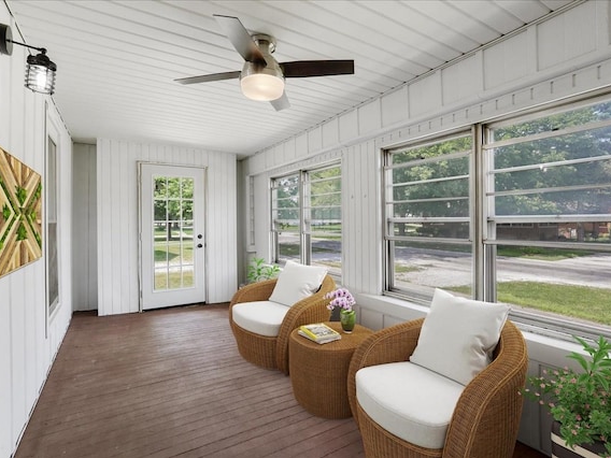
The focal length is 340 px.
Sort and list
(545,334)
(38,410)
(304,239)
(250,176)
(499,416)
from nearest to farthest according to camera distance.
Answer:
(499,416), (545,334), (38,410), (304,239), (250,176)

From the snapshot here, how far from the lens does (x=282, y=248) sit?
5.46 meters

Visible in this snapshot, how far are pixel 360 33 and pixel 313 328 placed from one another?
82.1 inches

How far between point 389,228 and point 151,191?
3.75 meters

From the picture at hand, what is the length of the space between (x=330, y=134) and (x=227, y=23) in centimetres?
243

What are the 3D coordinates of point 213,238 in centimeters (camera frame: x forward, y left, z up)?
(569, 151, -15)

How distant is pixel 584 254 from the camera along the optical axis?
2.02 m

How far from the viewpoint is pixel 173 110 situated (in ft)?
11.9

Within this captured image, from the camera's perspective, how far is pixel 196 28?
2.12m

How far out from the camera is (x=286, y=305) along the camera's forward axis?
11.1 feet

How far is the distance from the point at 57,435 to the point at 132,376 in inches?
32.0

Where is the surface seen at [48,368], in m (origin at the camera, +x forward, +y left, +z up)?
(3.04, 2.23, -1.21)

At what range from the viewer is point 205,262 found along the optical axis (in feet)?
18.5

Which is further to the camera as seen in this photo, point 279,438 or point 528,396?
point 279,438

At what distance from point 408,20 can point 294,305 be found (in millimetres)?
2240

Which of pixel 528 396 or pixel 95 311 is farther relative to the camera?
pixel 95 311

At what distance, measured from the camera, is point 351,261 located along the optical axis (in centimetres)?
365

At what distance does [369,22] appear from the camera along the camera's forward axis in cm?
206

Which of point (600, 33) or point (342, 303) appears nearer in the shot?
point (600, 33)

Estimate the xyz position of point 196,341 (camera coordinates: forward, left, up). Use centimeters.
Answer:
(386, 122, -126)

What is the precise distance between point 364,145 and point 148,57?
202 centimetres

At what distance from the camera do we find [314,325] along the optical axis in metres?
2.71

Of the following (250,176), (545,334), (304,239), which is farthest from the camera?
(250,176)
